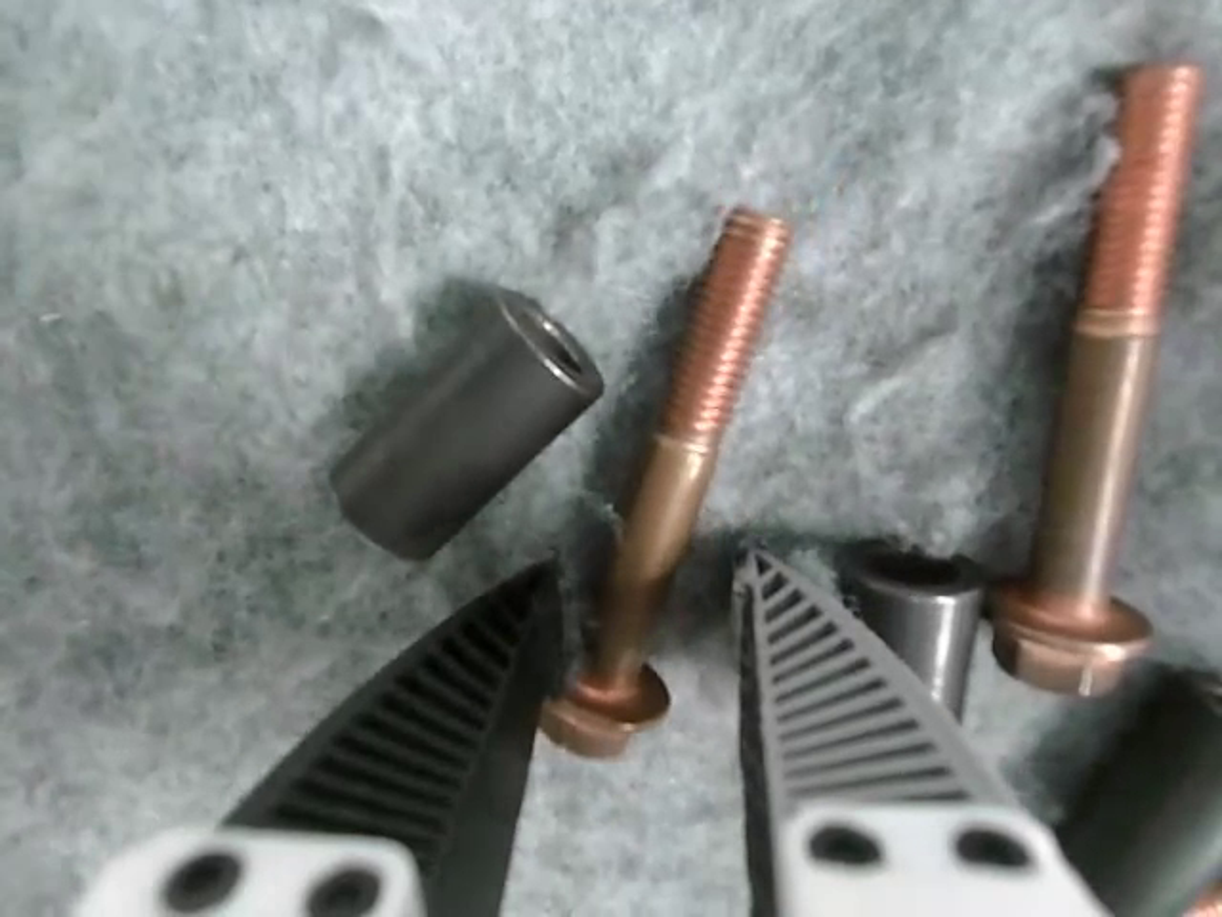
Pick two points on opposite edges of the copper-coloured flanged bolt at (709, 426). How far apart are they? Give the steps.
Real span ≈ 7.2 cm
Opposite edges: (589, 755), (784, 224)
Span in the image = √((784 - 589)² + (755 - 224)²) = 566 px
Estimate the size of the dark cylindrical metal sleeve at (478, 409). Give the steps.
Real span ≈ 3.6 cm
Opposite edges: (359, 529), (561, 327)
Span in the image = √((561 - 359)² + (529 - 327)²) = 286 px
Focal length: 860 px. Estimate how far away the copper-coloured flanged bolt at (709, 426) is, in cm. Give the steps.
Distance = focal length × real span / span in the image = 860 × 7.2 / 566 = 10.9 cm
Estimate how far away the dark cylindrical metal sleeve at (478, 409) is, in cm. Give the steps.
Distance = focal length × real span / span in the image = 860 × 3.6 / 286 = 10.8 cm
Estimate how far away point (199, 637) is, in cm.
13.0
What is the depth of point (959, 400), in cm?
11.0
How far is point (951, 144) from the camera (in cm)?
10.1
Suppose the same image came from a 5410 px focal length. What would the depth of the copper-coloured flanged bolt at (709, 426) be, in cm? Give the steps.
Distance = focal length × real span / span in the image = 5410 × 7.2 / 566 = 68.8 cm
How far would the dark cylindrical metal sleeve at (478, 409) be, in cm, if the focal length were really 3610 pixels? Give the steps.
Distance = focal length × real span / span in the image = 3610 × 3.6 / 286 = 45.4 cm
